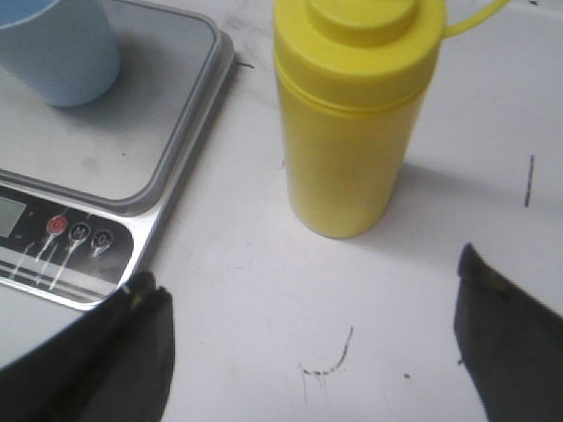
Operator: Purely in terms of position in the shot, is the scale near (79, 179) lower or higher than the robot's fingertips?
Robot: higher
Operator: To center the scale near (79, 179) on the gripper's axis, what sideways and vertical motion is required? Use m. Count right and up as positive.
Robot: -0.132, -0.036
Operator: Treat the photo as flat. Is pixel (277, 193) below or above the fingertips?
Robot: above
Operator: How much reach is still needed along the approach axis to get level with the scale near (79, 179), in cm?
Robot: 16.8
